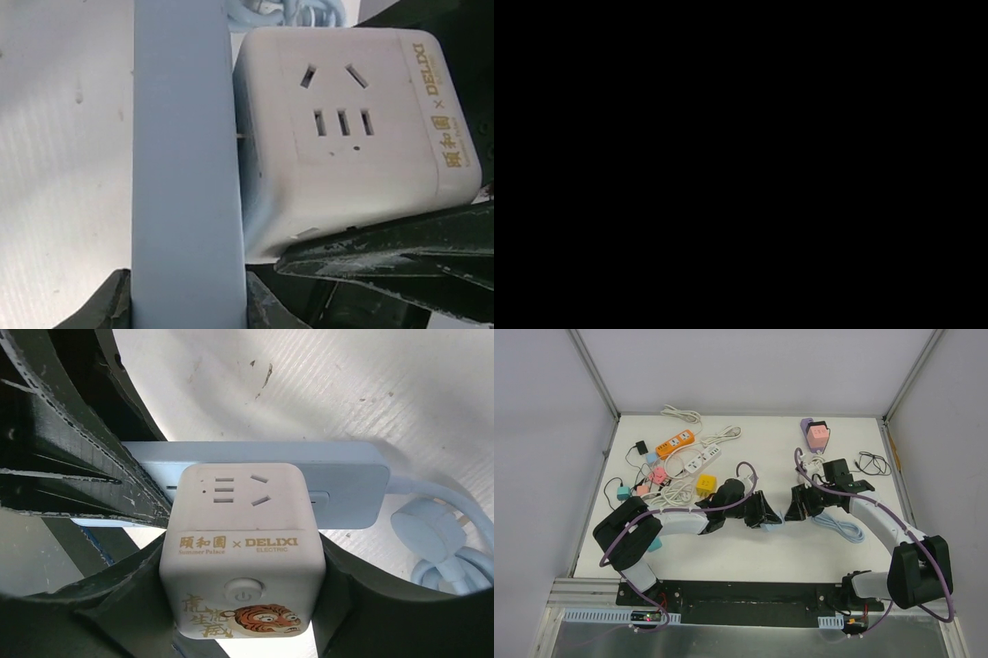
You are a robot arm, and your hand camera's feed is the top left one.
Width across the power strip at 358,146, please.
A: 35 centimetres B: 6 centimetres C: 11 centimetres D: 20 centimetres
B

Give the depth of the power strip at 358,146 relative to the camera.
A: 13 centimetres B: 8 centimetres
A

